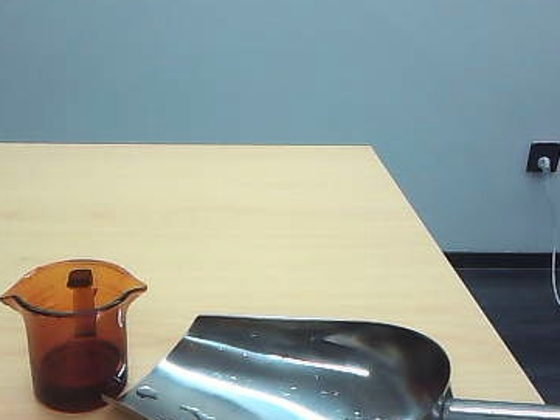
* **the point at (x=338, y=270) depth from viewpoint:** 0.51 metres
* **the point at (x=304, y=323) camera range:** 0.38 metres
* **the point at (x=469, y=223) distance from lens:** 2.09 metres
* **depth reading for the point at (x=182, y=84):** 1.77 metres
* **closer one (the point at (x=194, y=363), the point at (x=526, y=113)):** the point at (x=194, y=363)
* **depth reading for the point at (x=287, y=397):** 0.34 metres
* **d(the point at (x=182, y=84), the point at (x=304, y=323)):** 1.46 metres
